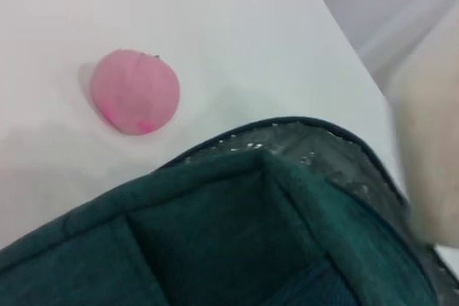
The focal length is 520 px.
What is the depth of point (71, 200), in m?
0.351
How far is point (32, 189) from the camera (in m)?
0.335
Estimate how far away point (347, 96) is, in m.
0.703
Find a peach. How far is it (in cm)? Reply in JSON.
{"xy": [136, 91], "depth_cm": 39.4}
